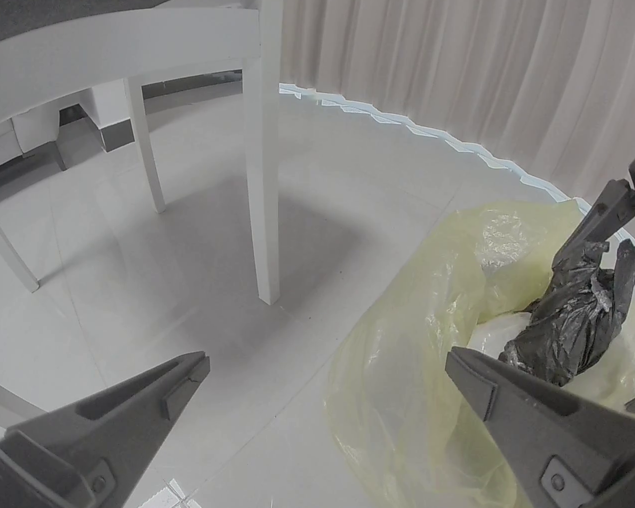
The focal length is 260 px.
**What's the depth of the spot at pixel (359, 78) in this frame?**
1.248 meters from the camera.

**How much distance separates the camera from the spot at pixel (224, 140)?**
Around 0.879 meters.

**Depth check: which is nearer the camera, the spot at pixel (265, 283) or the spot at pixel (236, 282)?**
The spot at pixel (265, 283) is nearer.

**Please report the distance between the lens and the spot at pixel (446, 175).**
Maybe 0.838 meters.

